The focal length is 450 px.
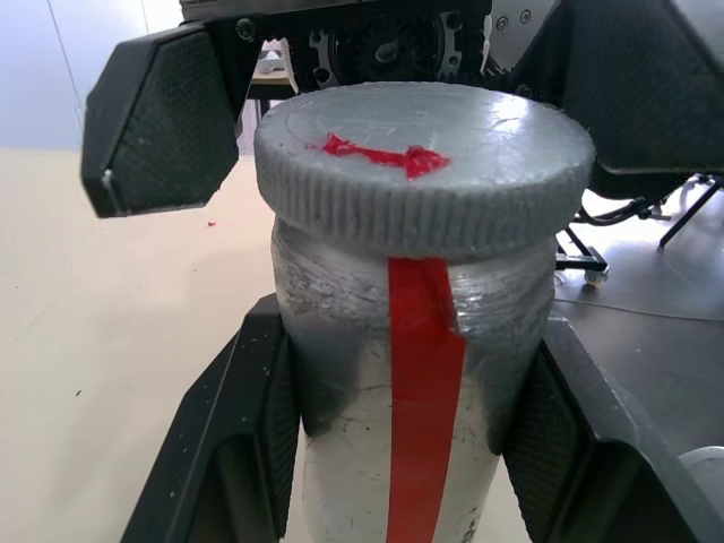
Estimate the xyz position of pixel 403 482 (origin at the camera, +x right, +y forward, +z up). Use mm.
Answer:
(7, 72, -34)

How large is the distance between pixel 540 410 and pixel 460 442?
13 millimetres

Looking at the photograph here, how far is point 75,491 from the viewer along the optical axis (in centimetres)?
22.4

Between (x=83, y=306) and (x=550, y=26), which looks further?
(x=83, y=306)

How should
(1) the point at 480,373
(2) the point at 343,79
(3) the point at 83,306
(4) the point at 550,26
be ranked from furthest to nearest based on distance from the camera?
(3) the point at 83,306 > (2) the point at 343,79 > (4) the point at 550,26 > (1) the point at 480,373

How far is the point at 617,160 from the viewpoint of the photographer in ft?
0.248

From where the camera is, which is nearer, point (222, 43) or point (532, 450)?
point (532, 450)

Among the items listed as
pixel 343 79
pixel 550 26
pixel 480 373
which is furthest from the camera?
pixel 343 79

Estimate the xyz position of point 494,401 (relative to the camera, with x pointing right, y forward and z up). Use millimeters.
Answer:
(20, 67, -19)

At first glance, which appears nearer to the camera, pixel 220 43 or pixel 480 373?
pixel 480 373

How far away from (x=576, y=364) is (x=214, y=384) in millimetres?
54

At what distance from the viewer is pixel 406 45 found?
0.352 feet

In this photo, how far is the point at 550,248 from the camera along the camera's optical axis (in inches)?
2.45

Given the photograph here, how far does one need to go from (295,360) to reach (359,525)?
3.5 centimetres

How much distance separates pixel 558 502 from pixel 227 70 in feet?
0.332

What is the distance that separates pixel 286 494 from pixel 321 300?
0.119 feet

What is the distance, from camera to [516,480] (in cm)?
7.6

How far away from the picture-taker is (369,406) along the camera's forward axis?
0.065m

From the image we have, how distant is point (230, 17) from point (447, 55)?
0.051 metres

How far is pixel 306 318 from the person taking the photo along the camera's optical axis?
6.5 cm

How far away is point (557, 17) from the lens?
87 mm

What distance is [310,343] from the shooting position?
0.218ft

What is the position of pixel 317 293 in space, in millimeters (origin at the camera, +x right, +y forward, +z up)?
(-6, 61, -3)
